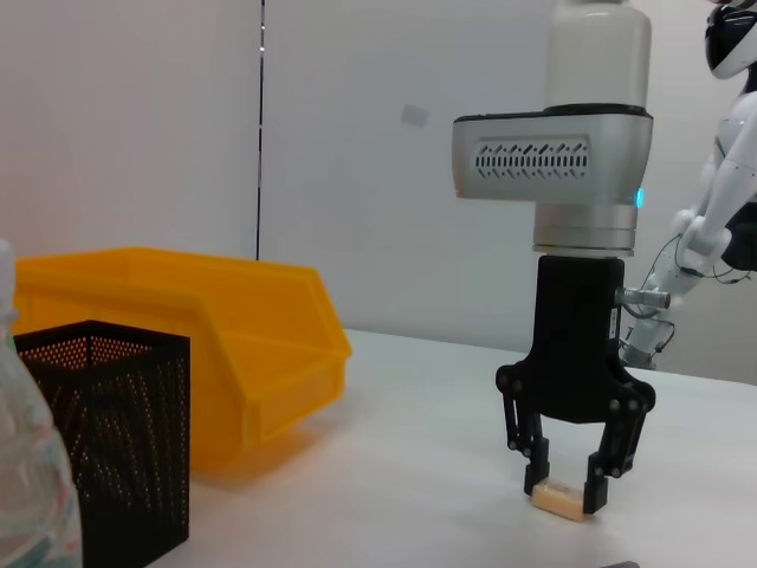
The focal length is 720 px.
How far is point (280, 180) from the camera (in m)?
0.89
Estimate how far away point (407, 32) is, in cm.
81.6
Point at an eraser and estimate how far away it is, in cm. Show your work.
Position in the image: (557, 501)
Edge pixels: (532, 490), (582, 508)
Apparent size = sqrt((582 - 532)^2 + (508 - 490)^2) = 53 px
Real size: about 3.0 cm
Depth = focal length * real size / apparent size = 720 * 3.0 / 53 = 40.8 cm
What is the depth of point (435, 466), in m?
0.49
